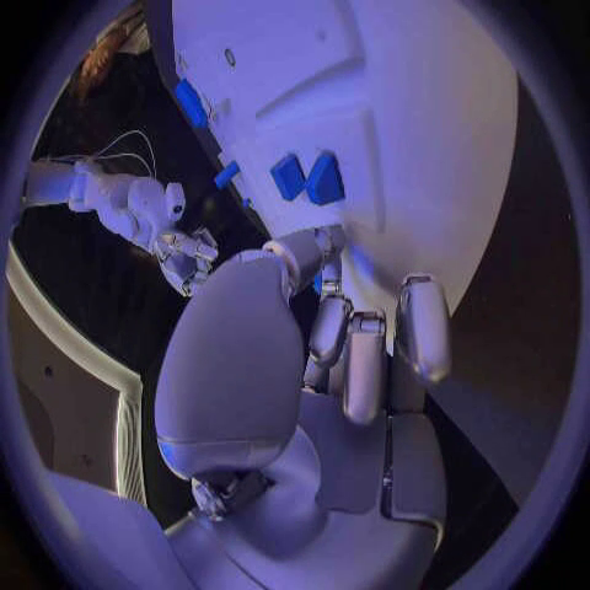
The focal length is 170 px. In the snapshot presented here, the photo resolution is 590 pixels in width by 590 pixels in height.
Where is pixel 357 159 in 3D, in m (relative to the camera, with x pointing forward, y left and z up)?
(0.062, -0.027, 0.049)

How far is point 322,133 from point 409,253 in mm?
68

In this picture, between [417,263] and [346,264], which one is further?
[346,264]

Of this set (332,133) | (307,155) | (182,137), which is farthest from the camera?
(182,137)

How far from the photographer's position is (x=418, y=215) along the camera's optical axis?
2.29 inches

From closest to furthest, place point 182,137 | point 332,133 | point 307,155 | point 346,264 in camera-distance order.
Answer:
point 332,133 → point 307,155 → point 346,264 → point 182,137

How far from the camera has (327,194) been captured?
3.09 inches

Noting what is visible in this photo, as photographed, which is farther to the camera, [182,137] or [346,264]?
[182,137]

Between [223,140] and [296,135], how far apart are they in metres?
0.206

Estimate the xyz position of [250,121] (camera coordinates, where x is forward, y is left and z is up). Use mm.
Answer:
(112, 41, 123)

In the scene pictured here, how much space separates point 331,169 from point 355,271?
0.090m

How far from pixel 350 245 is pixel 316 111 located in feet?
0.274

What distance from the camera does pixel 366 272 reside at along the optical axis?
132 mm

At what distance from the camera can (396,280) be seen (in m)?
0.104

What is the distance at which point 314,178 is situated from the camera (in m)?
0.074

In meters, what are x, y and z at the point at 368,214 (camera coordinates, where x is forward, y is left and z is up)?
(0.079, -0.038, 0.035)

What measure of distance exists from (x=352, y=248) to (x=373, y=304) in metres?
0.059

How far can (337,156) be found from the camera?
69 millimetres

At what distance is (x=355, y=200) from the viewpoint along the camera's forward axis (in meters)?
0.080

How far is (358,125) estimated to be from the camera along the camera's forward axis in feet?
0.167

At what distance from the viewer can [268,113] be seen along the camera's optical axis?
8.9 cm

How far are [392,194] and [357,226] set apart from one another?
40 millimetres

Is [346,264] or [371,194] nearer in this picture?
[371,194]
